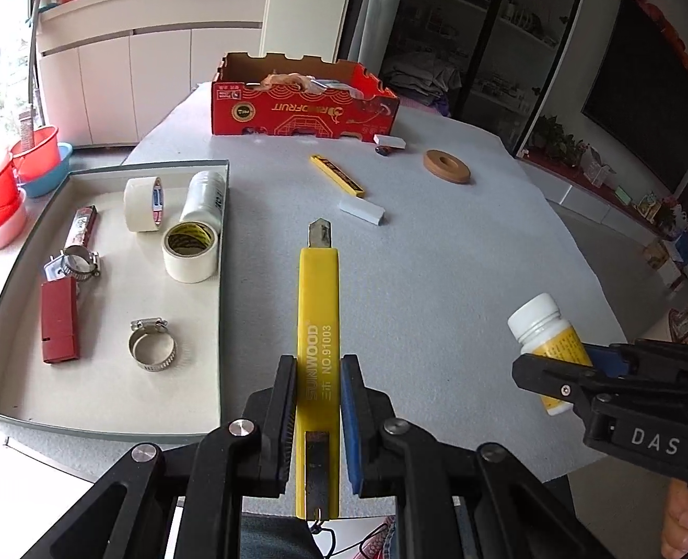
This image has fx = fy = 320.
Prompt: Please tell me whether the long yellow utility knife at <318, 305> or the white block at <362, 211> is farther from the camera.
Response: The white block

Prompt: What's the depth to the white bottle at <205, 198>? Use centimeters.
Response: 26.3 cm

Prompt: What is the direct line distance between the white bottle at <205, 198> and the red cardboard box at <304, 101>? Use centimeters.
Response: 25.8 cm

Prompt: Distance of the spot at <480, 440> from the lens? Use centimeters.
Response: 22.0 cm

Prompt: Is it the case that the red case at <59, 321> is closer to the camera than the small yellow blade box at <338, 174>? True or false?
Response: True

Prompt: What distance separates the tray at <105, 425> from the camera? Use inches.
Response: 6.2 in

